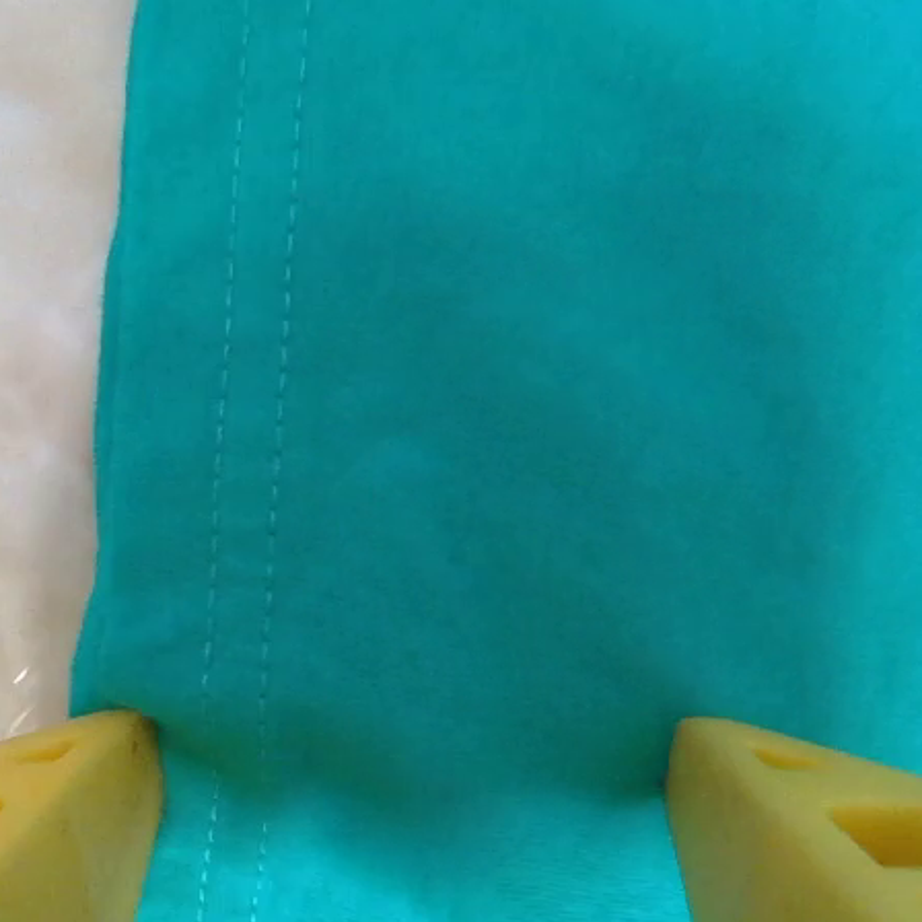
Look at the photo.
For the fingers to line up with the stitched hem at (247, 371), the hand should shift 2 centimeters to the left.
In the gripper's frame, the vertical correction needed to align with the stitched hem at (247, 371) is 4 centimeters up.
